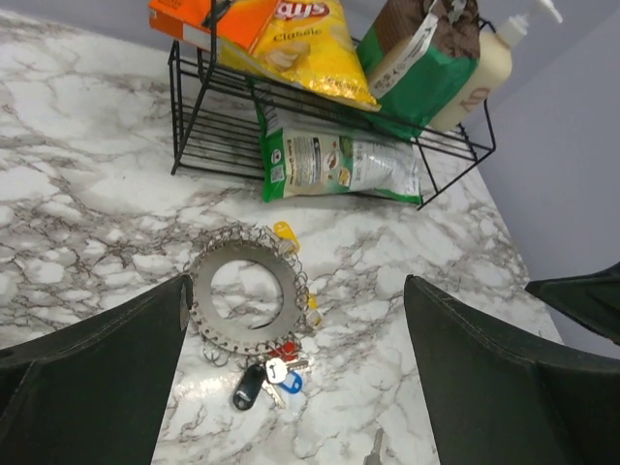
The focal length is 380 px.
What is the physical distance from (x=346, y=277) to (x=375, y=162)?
162mm

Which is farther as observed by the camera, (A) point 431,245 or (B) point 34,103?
(A) point 431,245

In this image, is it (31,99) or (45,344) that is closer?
(45,344)

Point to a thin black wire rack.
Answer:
[218, 136]

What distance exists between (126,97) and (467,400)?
1.723 feet

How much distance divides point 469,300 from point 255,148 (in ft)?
1.399

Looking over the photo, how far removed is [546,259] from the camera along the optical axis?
79.0cm

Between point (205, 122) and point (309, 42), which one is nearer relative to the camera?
point (309, 42)

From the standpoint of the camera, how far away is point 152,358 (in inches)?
4.47

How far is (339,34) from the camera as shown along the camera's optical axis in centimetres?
42.7

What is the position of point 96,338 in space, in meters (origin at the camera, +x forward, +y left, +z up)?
(0.086, 0.049, -0.023)

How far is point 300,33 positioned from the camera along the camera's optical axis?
1.366 feet

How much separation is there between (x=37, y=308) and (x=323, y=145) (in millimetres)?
347

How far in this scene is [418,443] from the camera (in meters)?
0.457

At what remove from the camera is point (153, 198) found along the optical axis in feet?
1.423

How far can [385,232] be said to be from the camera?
0.609m

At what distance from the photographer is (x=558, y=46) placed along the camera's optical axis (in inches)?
29.25

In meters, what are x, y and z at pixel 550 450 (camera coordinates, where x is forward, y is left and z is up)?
(0.063, -0.040, -0.036)
